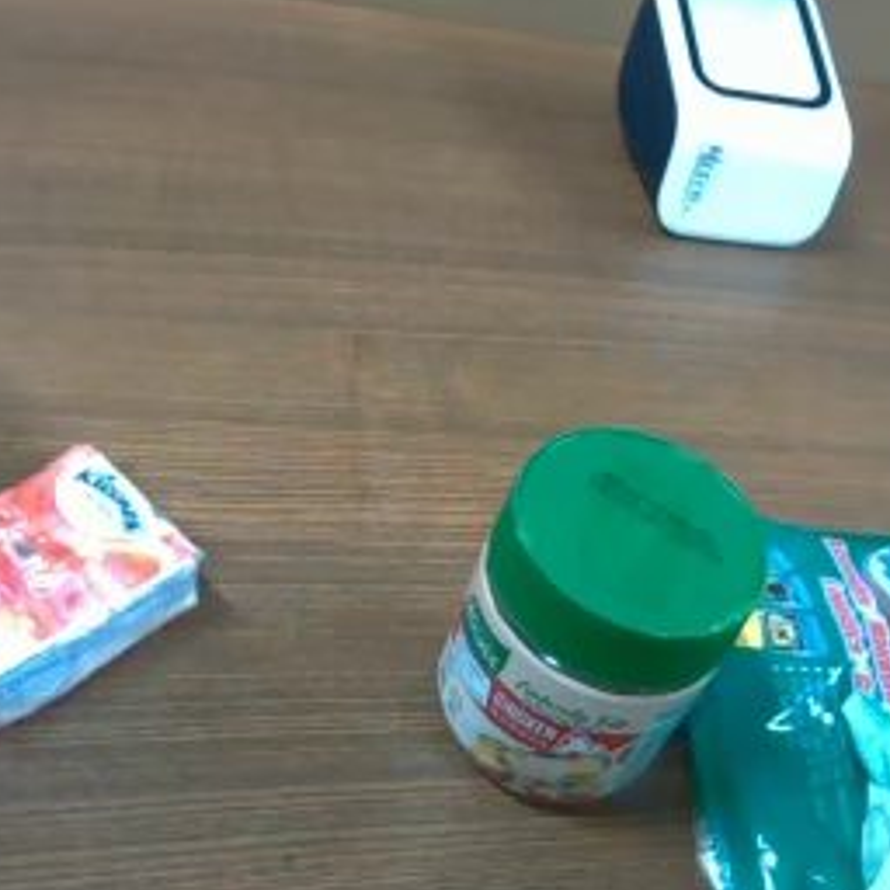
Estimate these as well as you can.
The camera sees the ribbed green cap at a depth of 26.7 centimetres.
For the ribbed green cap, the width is 6.0 centimetres.
